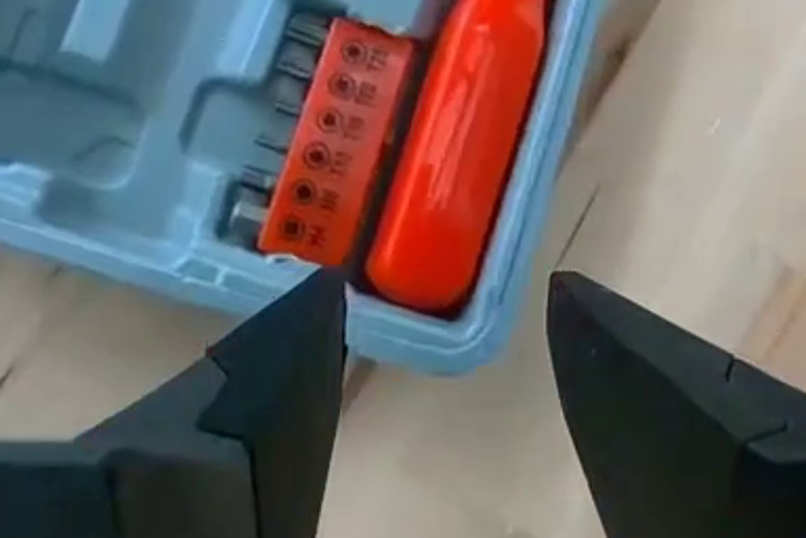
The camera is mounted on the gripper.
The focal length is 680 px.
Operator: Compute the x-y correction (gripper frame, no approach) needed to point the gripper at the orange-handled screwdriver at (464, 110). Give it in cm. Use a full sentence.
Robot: To line the gripper up with the orange-handled screwdriver at (464, 110) in its own frame, it should move 0.6 centimeters right and 2.3 centimeters up.
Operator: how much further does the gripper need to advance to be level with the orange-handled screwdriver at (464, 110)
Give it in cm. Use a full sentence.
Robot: Along where the gripper points, the separation between its tips and the orange-handled screwdriver at (464, 110) is 3.2 centimeters.
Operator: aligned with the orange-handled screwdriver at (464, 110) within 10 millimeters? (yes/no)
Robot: No.
